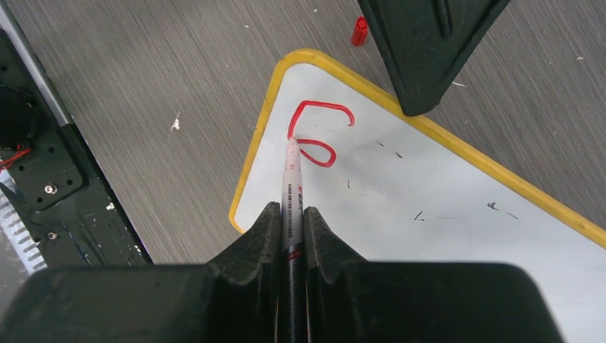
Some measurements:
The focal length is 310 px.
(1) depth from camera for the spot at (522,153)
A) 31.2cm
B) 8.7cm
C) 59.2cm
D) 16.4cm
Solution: A)
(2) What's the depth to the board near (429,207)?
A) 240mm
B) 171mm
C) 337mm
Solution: B)
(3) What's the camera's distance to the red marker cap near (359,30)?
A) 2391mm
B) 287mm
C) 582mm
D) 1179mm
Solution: B)
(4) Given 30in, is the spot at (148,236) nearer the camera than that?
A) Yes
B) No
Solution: A)
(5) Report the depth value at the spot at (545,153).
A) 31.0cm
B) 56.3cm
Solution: A)
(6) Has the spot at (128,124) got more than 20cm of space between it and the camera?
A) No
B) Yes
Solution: B)
